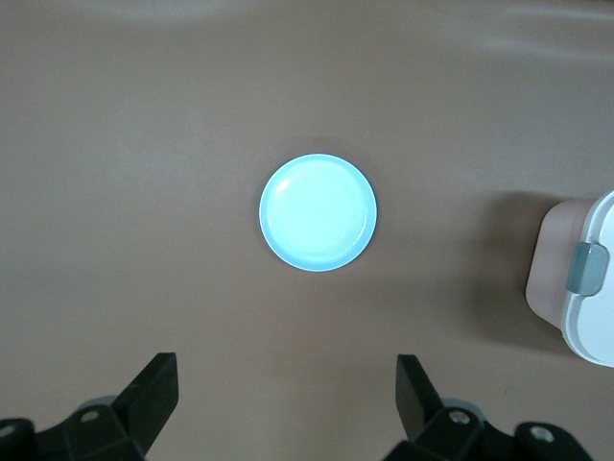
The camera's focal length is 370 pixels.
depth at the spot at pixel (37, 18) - 577 millimetres
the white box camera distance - 457 millimetres
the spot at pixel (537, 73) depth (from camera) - 583 millimetres
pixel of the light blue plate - (318, 211)
